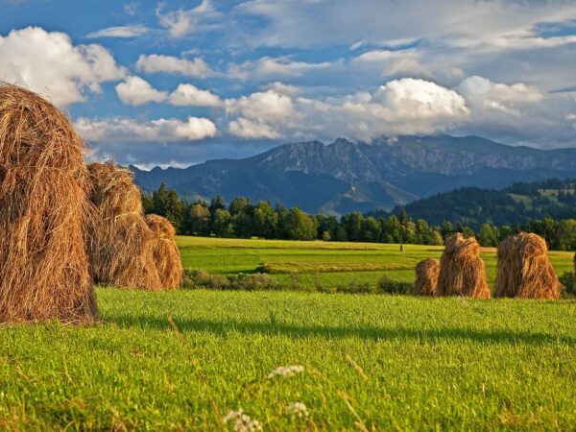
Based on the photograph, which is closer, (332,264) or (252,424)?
(252,424)

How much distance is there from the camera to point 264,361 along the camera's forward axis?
24.5ft

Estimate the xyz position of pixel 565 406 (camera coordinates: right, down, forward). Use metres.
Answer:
(2.50, 1.72, 6.10)

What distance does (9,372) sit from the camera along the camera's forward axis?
6350 mm

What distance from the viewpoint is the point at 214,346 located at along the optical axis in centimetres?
848

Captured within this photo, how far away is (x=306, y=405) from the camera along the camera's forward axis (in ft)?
18.6

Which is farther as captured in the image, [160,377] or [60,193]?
[60,193]

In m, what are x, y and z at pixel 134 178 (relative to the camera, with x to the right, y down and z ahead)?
(-5.85, -1.45, 24.97)

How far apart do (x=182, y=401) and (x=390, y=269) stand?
5391 cm

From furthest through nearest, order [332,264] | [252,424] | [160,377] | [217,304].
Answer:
[332,264], [217,304], [160,377], [252,424]

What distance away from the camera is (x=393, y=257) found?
6767cm

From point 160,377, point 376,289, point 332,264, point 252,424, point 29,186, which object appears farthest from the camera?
point 332,264

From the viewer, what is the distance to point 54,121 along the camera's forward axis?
36.6 ft

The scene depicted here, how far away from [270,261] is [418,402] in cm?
5398

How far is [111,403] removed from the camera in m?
5.46

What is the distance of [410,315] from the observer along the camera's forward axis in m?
14.3

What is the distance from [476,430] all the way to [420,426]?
1.42ft

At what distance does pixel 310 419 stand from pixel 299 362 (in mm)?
2260

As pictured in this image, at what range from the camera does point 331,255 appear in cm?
6759

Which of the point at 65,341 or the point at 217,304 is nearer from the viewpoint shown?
the point at 65,341

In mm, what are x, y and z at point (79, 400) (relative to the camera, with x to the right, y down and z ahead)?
(-1757, 1557, 5476)

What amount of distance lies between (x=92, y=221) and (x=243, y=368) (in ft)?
18.7

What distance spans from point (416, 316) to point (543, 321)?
2.59 meters
